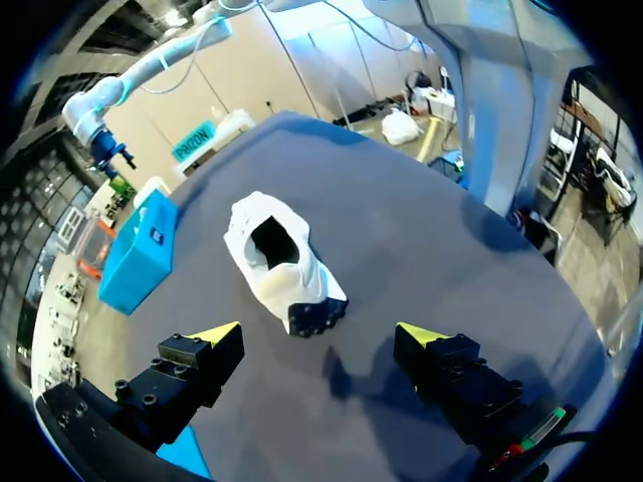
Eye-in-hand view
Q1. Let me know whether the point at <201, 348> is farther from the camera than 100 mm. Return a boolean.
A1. False

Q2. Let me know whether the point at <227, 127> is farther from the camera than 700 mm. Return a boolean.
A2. True

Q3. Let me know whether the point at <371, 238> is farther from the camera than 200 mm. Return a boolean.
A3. True

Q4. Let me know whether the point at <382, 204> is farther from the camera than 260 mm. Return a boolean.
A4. True

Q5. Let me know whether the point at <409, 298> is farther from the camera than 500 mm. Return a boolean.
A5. False

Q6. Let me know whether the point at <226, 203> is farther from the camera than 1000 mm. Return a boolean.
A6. False

